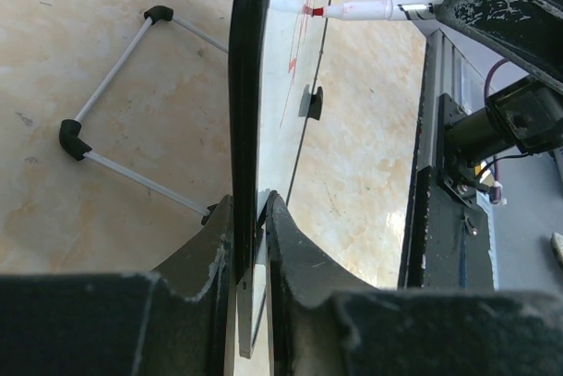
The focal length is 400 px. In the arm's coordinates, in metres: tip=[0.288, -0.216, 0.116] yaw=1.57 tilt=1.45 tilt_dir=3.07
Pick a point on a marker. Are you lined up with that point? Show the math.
Marker: at (395, 8)
Spot straight below the gripper: (152, 275)
Error right in the picture ≈ 0.040 m
Error up in the picture ≈ 0.081 m
Picture right, in the arm's axes = (cos(yaw), sin(yaw)) = (cos(1.57), sin(1.57)) = (0.001, 1.000)
Picture up, in the arm's axes = (-sin(yaw), cos(yaw)) = (-1.000, 0.001)
Move = error right × picture right + error up × picture up = 0.040 × (0.001, 1.000) + 0.081 × (-1.000, 0.001) = (-0.081, 0.040) m
Target = tip + move = (0.288, -0.216) + (-0.081, 0.040) = (0.207, -0.176) m
Distance to move = √((-0.081)² + 0.040²) = 0.090 m
Lined up (within 0.02 m)? 0.090 ≥ 0.02, so no
